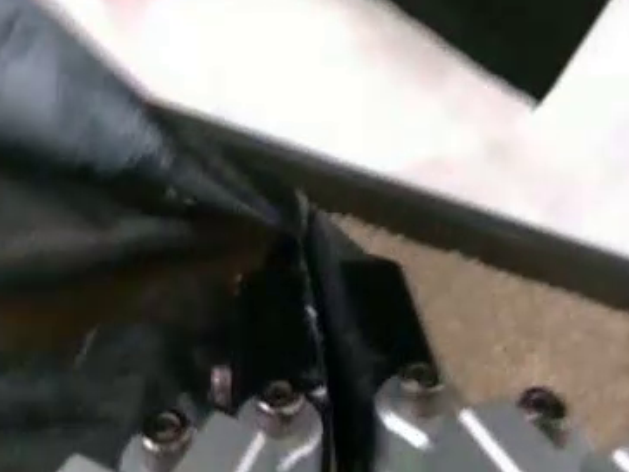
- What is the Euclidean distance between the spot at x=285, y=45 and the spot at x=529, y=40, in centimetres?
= 15.6
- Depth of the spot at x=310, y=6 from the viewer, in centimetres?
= 34.8
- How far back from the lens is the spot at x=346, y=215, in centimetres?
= 49.4
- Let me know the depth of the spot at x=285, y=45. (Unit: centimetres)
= 37.7
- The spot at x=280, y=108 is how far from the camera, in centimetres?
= 42.3
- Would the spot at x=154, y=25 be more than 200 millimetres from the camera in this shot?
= yes
